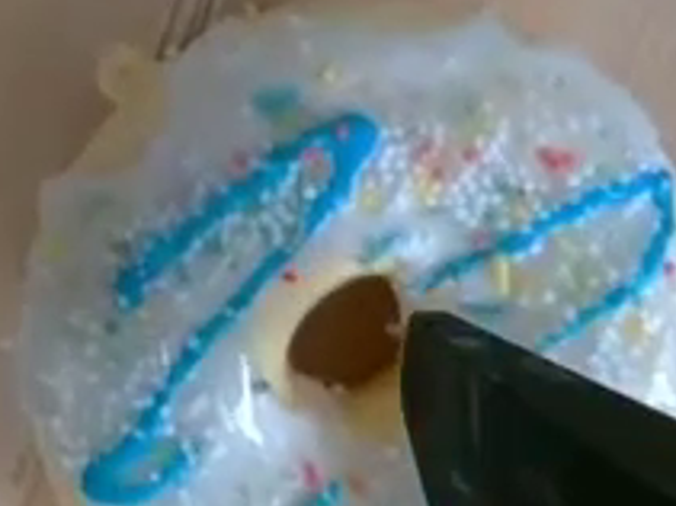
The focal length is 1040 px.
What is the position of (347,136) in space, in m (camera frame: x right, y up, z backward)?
(0.001, 0.012, -0.109)

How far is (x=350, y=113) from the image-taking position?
0.11 m

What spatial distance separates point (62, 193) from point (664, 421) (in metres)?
0.06

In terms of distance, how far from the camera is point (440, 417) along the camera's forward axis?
102 mm

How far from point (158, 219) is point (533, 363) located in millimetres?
38

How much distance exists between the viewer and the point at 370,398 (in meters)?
0.13

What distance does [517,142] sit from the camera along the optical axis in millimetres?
116

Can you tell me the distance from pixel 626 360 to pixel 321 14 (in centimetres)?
5.0

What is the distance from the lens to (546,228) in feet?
0.39

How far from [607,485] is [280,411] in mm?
48

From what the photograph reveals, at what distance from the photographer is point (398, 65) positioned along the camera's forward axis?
11.2 centimetres

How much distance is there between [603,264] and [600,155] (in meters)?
0.01

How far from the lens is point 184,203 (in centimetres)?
10.8

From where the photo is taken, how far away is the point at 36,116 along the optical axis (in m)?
0.13

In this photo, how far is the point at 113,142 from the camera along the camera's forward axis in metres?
0.11

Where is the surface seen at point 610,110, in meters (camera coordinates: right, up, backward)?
(0.028, 0.016, -0.121)

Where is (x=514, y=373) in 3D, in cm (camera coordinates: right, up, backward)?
(1.4, -1.0, -9.5)
